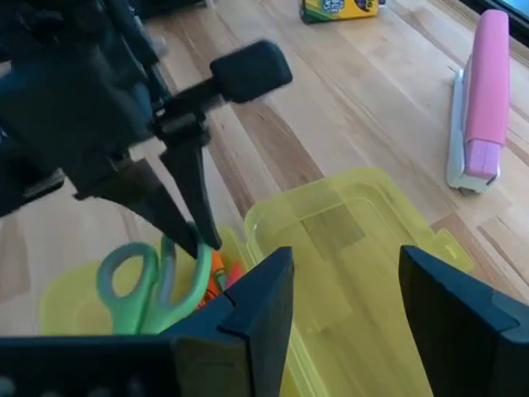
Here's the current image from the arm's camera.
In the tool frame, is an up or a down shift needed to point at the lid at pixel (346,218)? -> Move down.
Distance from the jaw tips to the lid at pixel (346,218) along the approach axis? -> Around 203 mm to go.
